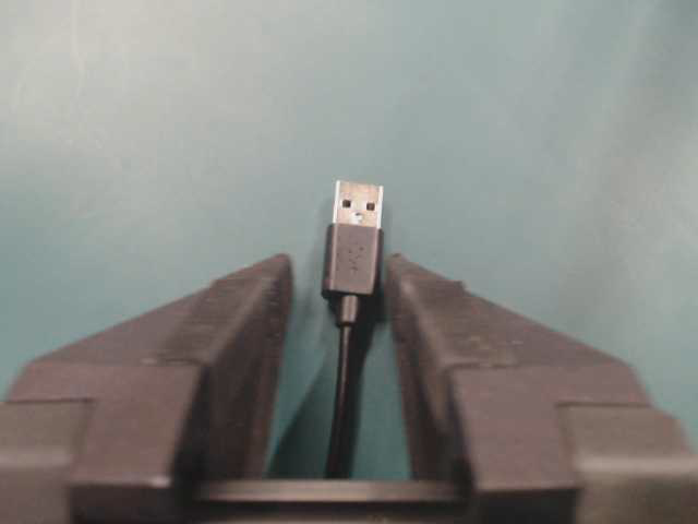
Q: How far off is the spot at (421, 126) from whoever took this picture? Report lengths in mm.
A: approximately 153 mm
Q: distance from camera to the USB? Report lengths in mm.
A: approximately 158 mm
